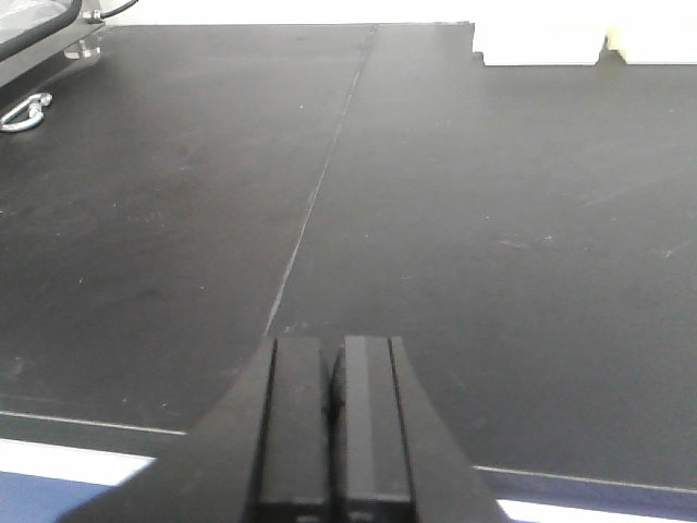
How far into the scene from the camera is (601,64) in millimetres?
623

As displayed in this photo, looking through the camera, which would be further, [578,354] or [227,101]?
[227,101]

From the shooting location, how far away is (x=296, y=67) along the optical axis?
70.3 cm

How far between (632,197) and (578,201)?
0.038 meters

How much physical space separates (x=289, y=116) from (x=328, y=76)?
0.124m

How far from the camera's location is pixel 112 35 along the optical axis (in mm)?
888

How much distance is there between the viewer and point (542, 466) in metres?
0.237

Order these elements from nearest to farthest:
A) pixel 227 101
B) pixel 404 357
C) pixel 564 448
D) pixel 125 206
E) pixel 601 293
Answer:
pixel 404 357, pixel 564 448, pixel 601 293, pixel 125 206, pixel 227 101

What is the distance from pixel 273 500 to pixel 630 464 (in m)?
0.221

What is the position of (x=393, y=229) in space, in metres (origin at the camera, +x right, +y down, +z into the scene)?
(0.042, -0.006, 0.390)

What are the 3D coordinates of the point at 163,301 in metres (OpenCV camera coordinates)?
(-0.109, 0.041, 0.343)

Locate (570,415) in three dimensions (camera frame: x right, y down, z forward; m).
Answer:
(0.111, 0.085, 0.257)

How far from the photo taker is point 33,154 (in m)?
0.534

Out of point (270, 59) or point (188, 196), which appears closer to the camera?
point (188, 196)

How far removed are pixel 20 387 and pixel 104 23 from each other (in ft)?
2.463

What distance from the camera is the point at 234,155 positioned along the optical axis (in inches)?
19.92

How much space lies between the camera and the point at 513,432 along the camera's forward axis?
25.2 centimetres

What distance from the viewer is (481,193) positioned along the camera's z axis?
420 millimetres

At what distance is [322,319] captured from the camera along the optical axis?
319 mm

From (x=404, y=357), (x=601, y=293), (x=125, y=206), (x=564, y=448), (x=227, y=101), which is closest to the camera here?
(x=404, y=357)

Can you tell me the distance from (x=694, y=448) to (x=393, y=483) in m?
0.232

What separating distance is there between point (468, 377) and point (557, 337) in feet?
0.192

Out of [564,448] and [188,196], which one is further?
[188,196]
